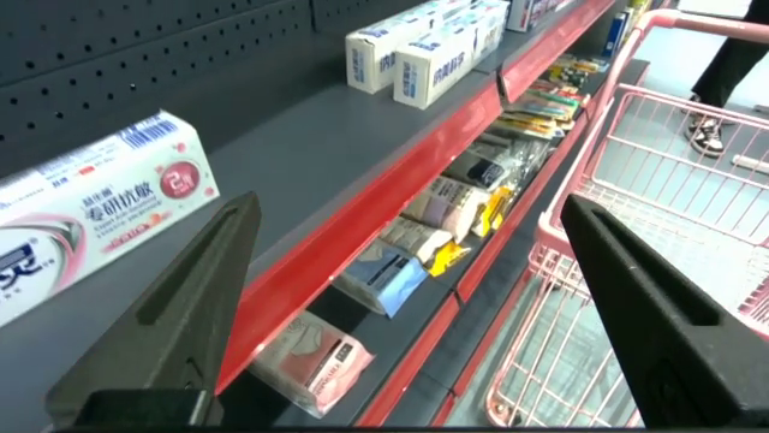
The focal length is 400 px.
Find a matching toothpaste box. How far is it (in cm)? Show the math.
Location: (102, 211)
Opposite edges: (56, 159), (116, 259)
Size in the image = sqrt((116 - 56)^2 + (259 - 159)^2) = 117 px
Real size ≈ 6.9 cm
Depth = focal length * real size / size in the image = 400 * 6.9 / 117 = 23.6 cm
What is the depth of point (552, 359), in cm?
117.3
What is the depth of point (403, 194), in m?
0.342
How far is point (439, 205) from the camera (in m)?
0.832
